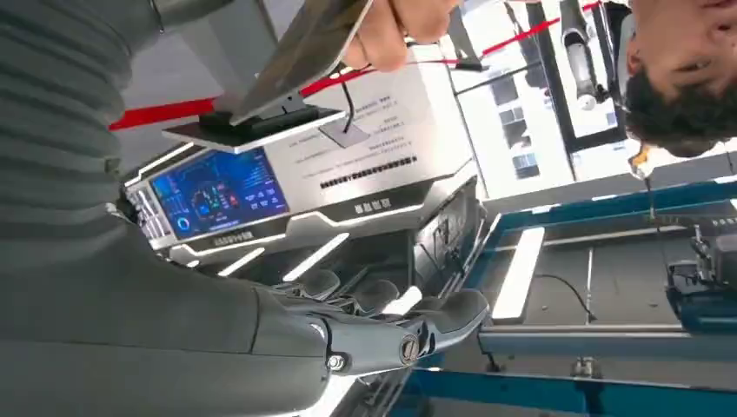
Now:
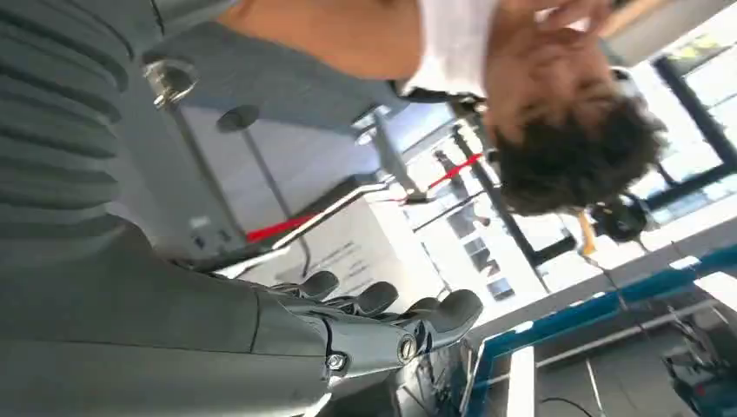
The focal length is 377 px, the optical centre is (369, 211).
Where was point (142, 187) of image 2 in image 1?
[208, 33]
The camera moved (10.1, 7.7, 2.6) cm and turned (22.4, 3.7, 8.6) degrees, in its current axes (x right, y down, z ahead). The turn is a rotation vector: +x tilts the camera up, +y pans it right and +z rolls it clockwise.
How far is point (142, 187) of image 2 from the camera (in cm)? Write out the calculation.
Match in image 1: (208, 33)
Lens distortion: small
Corrected for the turn = (208, 33) rotated by (-22.4, -3.7, -8.6) degrees = (181, 214)
Disparity in x = 181 − 142 = 39 px
Pixels from centre = 181 − 369 = -188 px
Depth = (focal length × move right − pixels from centre × move ahead) / disparity = (377 × 10.1 − (-188) × 2.6) / 39 = (3807.7 − (-488.8)) / 39 = 4296.5 / 39 = 110.2 cm
